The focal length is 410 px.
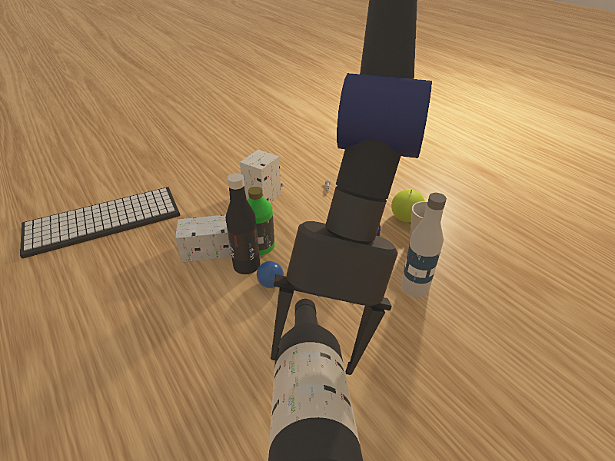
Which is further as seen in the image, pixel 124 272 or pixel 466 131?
pixel 466 131

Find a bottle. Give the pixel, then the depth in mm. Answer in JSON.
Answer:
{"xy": [424, 249], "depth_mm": 767}

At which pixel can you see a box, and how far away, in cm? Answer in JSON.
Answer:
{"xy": [262, 174], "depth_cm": 101.4}

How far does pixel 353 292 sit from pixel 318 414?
112mm

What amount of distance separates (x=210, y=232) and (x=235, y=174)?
0.18 m

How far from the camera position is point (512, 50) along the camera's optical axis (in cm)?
212.2

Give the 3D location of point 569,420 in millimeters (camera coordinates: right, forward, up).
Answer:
(417, 656, -303)

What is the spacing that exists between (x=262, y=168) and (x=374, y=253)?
0.67 meters

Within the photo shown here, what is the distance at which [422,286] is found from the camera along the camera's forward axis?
83.1 cm

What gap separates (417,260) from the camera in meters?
0.79

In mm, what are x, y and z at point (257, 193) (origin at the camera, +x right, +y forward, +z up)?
(-106, 862, 78)

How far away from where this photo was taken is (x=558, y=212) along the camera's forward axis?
1072 mm

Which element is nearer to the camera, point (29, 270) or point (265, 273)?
point (265, 273)

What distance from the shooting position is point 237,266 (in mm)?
888

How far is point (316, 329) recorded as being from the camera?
460 millimetres

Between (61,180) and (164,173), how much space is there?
0.943ft

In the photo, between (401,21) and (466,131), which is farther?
(466,131)

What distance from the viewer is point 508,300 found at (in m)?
0.85

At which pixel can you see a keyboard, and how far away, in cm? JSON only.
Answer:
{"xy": [96, 221], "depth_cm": 100.9}

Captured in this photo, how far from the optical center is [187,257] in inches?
36.13
